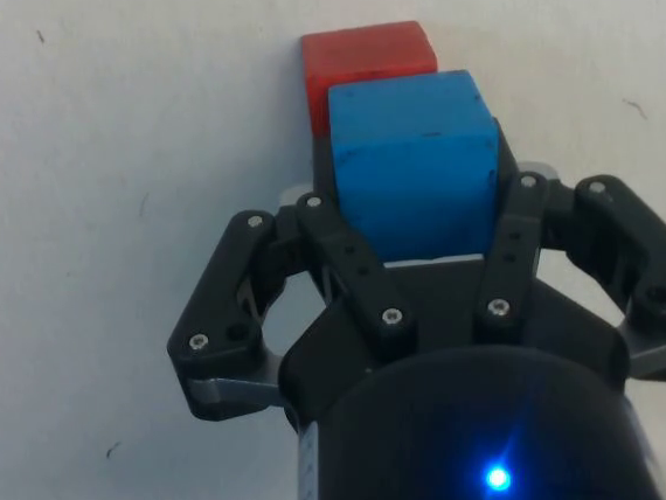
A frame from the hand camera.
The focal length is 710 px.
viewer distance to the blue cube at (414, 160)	193mm
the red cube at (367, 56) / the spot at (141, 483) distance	311mm
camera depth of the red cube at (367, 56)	262mm
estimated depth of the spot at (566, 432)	109mm
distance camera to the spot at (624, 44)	306mm
